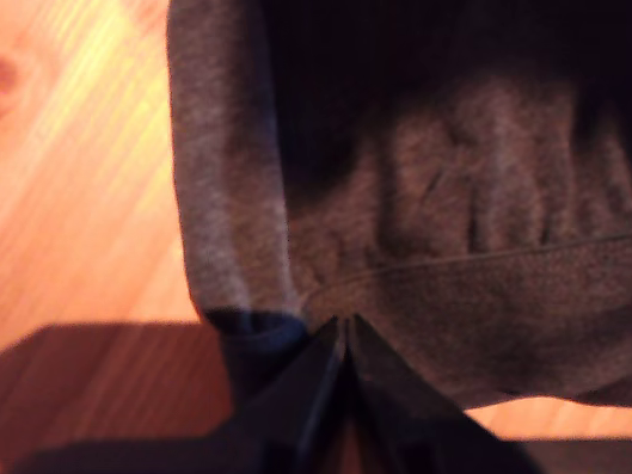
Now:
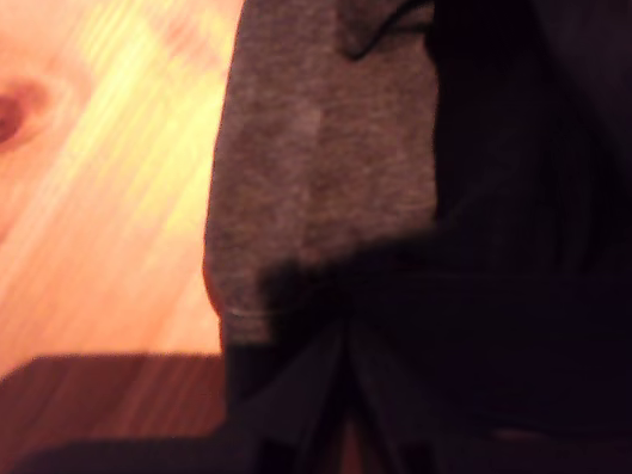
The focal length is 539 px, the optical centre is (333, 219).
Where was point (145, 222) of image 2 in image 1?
[114, 206]
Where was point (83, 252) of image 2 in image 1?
[50, 235]
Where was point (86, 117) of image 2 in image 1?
[55, 97]
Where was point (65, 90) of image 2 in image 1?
[33, 68]
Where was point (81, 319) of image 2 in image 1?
[49, 302]
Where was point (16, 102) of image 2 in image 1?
out of view
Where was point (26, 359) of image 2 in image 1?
out of view
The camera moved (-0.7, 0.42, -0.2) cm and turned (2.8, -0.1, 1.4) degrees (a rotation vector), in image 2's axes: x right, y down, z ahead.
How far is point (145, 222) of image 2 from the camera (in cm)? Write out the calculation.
In image 1: (114, 206)
Lens distortion: small
Without the rotation = (114, 206) rotated by (-2.8, 0.1, -1.4) degrees = (115, 238)
Parallax in x = 115 - 145 = -30 px
Pixels from centre = 115 - 333 = -218 px
Depth = (focal length · move right - pixels from centre · move ahead) / parallax = (539 · (-0.7) - (-218) · (-0.2)) / (-30) = (-377.3 - 43.6) / (-30) = -420.9 / (-30) = 14.0 cm
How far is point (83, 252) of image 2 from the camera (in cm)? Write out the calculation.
In image 1: (50, 235)
Lens distortion: small
Without the rotation = (50, 235) rotated by (-2.8, 0.1, -1.4) degrees = (51, 268)
Parallax in x = 51 - 83 = -32 px
Pixels from centre = 51 - 333 = -282 px
Depth = (focal length · move right - pixels from centre · move ahead) / parallax = (539 · (-0.7) - (-282) · (-0.2)) / (-32) = (-377.3 - 56.4) / (-32) = -433.7 / (-32) = 13.6 cm
